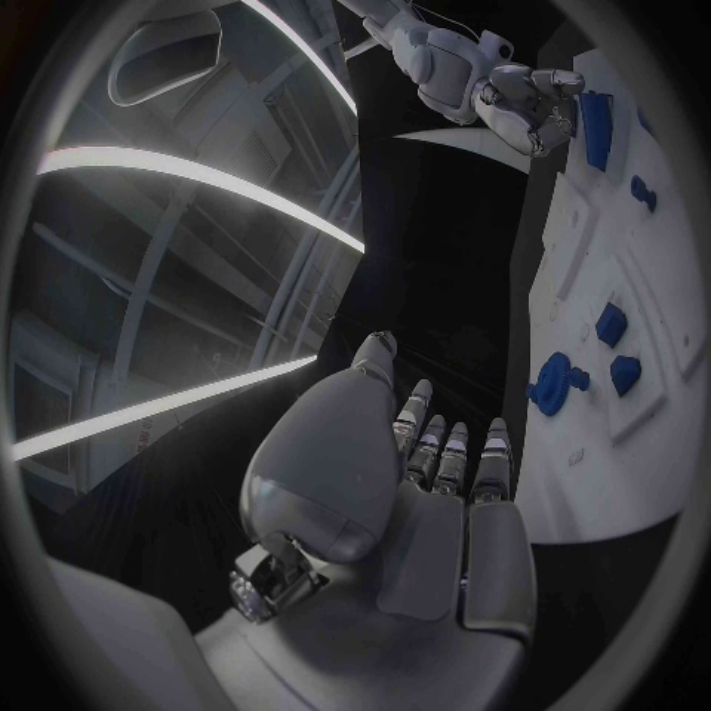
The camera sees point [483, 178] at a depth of 0.86 meters.
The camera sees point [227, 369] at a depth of 2.23 meters.
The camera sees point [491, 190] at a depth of 0.87 meters.
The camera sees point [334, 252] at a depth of 2.68 meters.
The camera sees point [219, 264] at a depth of 1.78 meters.
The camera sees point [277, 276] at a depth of 2.48 meters.
